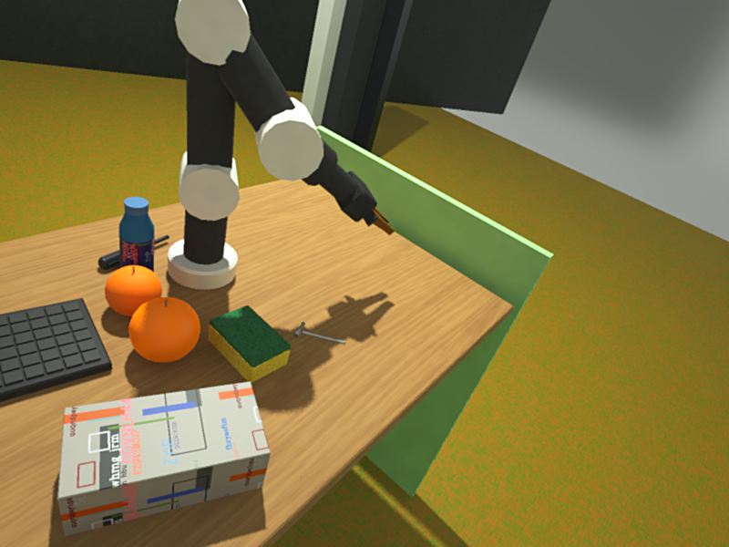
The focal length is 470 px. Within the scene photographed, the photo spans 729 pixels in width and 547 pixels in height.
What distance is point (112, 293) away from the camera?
610 mm

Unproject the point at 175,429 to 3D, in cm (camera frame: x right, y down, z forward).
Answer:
(-18.5, 15.3, 46.1)

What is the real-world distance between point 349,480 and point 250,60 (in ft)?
3.72

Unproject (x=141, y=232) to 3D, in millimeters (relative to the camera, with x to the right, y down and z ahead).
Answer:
(-308, -56, 652)

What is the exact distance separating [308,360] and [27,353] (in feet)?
1.09

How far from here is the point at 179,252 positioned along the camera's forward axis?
731 mm

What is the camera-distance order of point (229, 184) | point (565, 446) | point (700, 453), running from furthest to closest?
point (700, 453)
point (565, 446)
point (229, 184)

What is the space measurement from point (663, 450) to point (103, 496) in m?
1.94

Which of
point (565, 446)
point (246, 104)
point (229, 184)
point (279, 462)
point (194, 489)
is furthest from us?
point (565, 446)

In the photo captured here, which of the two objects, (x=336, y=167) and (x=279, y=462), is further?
(x=336, y=167)

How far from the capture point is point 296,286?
0.80 metres

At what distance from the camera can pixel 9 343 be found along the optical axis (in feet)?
1.79

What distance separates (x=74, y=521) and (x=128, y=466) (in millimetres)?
63

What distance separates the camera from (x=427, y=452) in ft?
4.04

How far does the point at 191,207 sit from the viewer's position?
2.123 ft

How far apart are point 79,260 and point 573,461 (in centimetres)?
157.4

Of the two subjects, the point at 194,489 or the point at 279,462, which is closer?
the point at 194,489

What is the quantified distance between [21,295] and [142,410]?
1.000ft

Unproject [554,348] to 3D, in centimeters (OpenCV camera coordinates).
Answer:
(83.9, 33.2, 208.2)

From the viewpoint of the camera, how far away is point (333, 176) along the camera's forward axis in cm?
66.1

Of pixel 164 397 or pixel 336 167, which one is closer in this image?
pixel 164 397

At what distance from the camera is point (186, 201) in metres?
0.64

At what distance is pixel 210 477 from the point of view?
17.81 inches
